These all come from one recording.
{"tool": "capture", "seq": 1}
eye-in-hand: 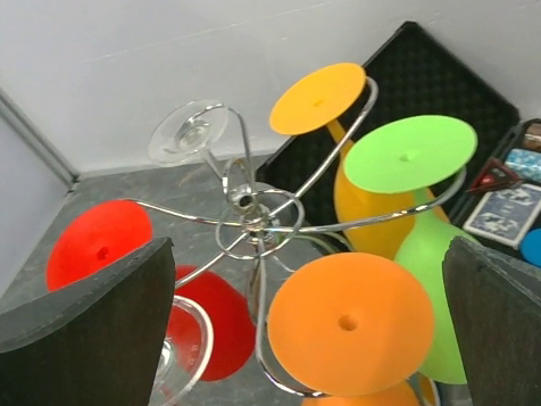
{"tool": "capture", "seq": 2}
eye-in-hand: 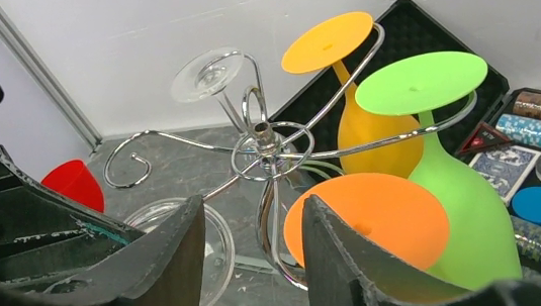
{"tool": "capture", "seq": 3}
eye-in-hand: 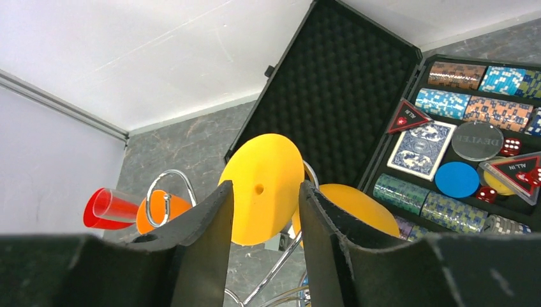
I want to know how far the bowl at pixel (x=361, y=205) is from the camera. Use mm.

Maybe 237 mm.

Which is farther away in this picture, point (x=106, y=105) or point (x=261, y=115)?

Point (x=106, y=105).

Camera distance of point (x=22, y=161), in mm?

Somewhere near 724 mm.

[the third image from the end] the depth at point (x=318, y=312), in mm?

Looks like 230 mm.

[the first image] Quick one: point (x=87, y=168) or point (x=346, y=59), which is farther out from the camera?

I'd go with point (x=87, y=168).

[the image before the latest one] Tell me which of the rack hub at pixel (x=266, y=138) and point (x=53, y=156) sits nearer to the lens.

The rack hub at pixel (x=266, y=138) sits closer.

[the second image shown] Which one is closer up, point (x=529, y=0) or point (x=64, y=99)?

Point (x=529, y=0) is closest.

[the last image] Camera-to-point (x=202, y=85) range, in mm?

Roughly 715 mm from the viewpoint.

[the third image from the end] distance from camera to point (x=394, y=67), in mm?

Roughly 647 mm.

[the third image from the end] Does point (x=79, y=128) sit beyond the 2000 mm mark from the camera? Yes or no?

No.

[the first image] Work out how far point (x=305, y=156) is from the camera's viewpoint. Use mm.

I'd estimate 586 mm.

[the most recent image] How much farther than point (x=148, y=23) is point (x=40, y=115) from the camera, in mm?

Point (x=40, y=115) is farther by 233 mm.

